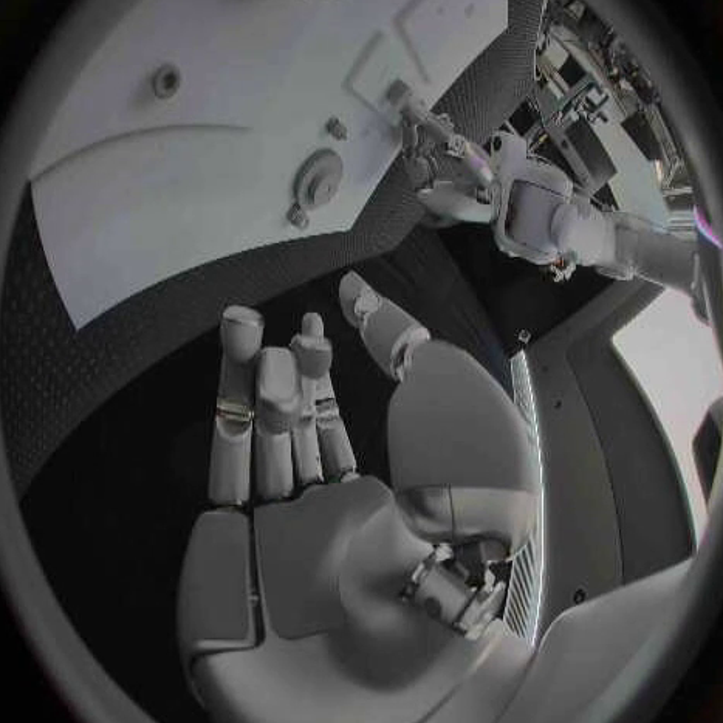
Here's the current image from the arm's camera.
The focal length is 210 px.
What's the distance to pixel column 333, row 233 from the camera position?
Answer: Roughly 34.2 centimetres.
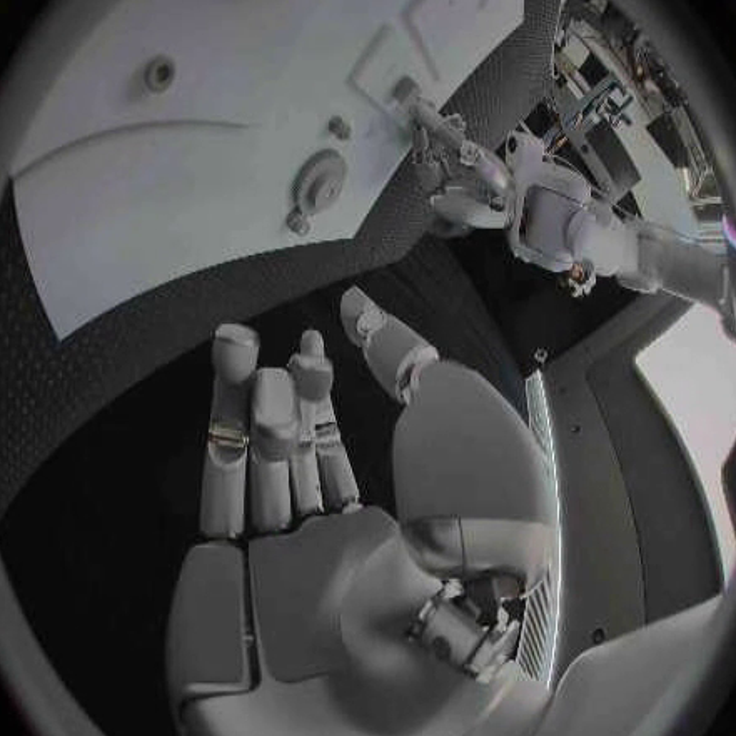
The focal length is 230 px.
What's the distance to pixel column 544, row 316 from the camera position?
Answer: Roughly 256.9 centimetres.
